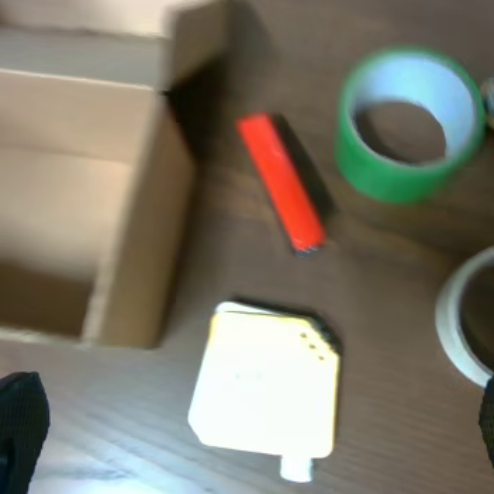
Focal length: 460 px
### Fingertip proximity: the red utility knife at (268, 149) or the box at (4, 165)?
The closer one is the red utility knife.

